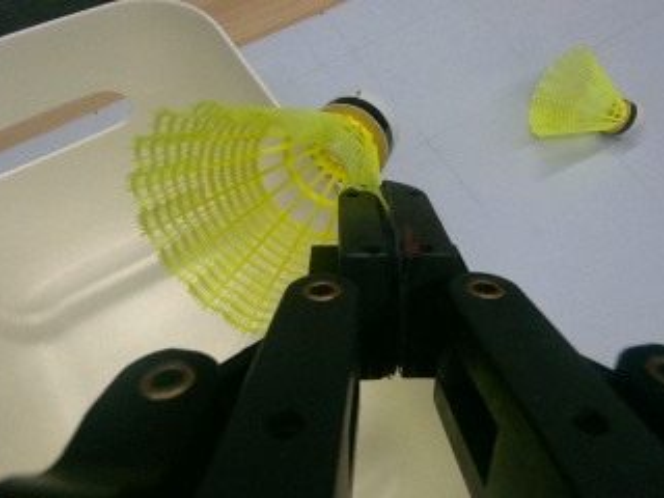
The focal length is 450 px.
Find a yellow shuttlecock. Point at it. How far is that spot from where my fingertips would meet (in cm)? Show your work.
Where the fingertips would meet: at (375, 229), depth ≈ 10.8 cm
Yellow shuttlecock: at (579, 106), depth ≈ 33.0 cm
Ahead = object depth - fingertip depth = 33.0 - 10.8 = 22.2 cm
Right of the fingertips ≈ 16.1 cm
Down from the fingertips ≈ -10.0 cm
Straight-line distance = sqrt(ahead^2 + right^2 + down^2) = sqrt(22.2^2 + 16.1^2 + (-10.0)^2) = 29.2 cm
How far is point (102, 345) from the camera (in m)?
0.27
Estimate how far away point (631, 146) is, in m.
0.35
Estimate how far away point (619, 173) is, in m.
0.34
